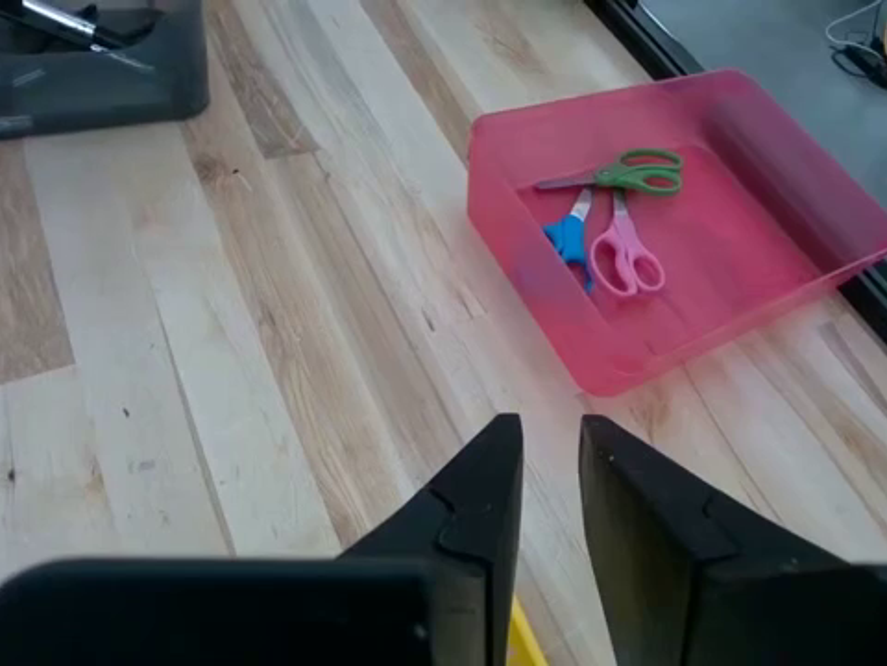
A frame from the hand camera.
The gripper is, relative to the pink scissors at [623, 261] in this image, on the left.
Relative to the green scissors at [616, 176], the gripper is on the left.
